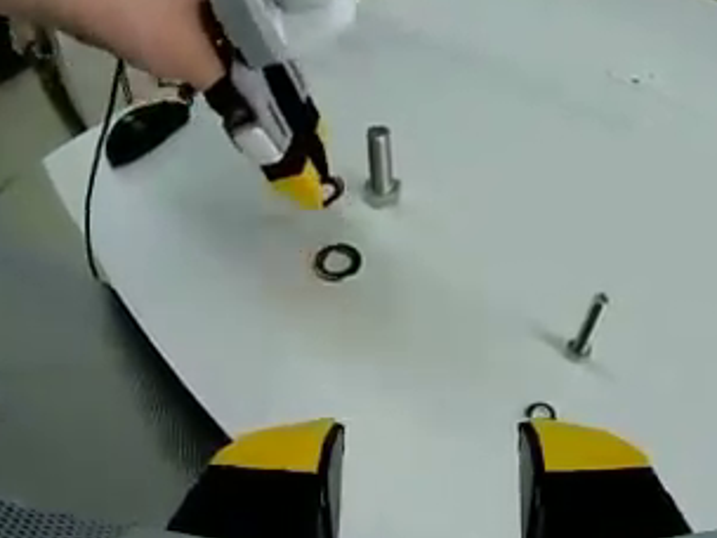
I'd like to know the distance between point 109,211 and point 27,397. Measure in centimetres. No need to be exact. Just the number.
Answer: 20
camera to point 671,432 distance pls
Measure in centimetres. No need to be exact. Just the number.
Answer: 25
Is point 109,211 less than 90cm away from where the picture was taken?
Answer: yes
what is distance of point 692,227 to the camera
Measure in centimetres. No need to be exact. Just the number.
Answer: 36
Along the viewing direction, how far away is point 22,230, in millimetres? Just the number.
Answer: 459
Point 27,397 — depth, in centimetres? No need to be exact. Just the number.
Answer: 32
